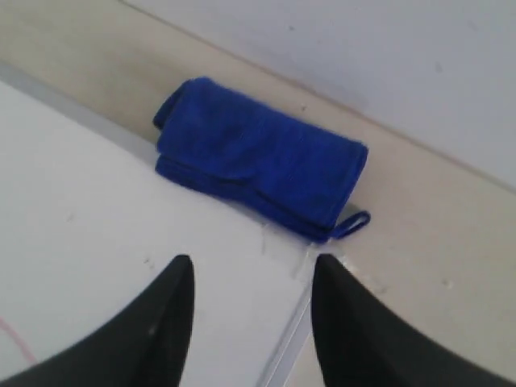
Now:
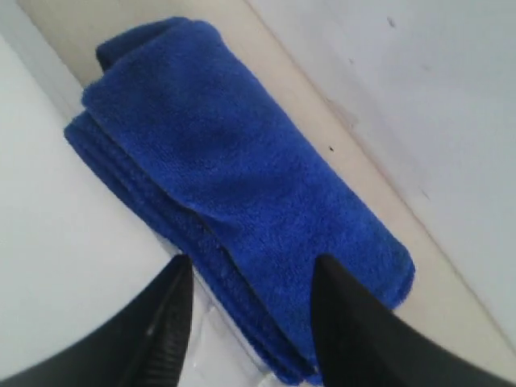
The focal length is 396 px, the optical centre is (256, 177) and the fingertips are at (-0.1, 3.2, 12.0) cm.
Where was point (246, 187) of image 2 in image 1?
[254, 152]
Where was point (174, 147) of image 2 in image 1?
[209, 150]
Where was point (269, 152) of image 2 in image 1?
[258, 128]
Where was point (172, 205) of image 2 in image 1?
[221, 181]
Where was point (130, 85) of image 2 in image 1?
[175, 131]
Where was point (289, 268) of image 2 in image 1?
[293, 182]
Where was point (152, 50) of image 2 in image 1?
[179, 107]
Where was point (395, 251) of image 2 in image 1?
[349, 145]
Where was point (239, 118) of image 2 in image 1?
[235, 119]
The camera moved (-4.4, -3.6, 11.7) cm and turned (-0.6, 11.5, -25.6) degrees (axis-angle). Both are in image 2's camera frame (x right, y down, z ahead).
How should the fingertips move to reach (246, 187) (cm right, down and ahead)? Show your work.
Match in image 1: (254, 152)
Lens distortion: small
With the camera's turn undone = (254, 152) rotated by (0.6, -11.5, 25.6) degrees = (188, 131)
Disparity in x = 188 - 246 = -58 px
Pixels from centre = 188 - 256 = -68 px
Depth = (focal length · move right - pixels from centre · move ahead) / disparity = (396 · (-4.4) - (-68) · 11.7) / (-58) = (-1742.4 - (-795.6)) / (-58) = -946.8 / (-58) = 16.3 cm
Right of the camera = (x - centre x) · depth / focal length = (246 - 256) · 16.3 / 396 = -0.4 cm
Down from the camera = (y - centre y) · depth / focal length = (187 - 177) · 16.3 / 396 = 0.4 cm
From the fingertips = (right, down, depth) - fingertips = (-0.4, 0.4, 16.3) - (-0.1, 3.2, 12.0) = (-0.3, -2.8, 4.3) cm
If I closed now, would that point be between the fingertips? no
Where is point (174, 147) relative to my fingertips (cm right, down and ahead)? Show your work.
Match in image 1: (209, 150)
Lens distortion: small
With the camera's turn undone = (209, 150) rotated by (0.6, -11.5, 25.6) degrees = (146, 108)
Disparity in y = 108 - 147 = -39 px
Pixels from centre = 108 - 177 = -69 px
Depth = (focal length · move down - pixels from centre · move ahead) / disparity = (396 · (-3.6) - (-69) · 11.7) / (-39) = (-1425.6 - (-807.3)) / (-39) = -618.3 / (-39) = 15.9 cm
Right of the camera = (x - centre x) · depth / focal length = (174 - 256) · 15.9 / 396 = -3.3 cm
Down from the camera = (y - centre y) · depth / focal length = (147 - 177) · 15.9 / 396 = -1.2 cm
From the fingertips = (right, down, depth) - fingertips = (-3.3, -1.2, 15.9) - (-0.1, 3.2, 12.0) = (-3.2, -4.4, 3.9) cm
If I closed now, would that point be between the fingertips? no
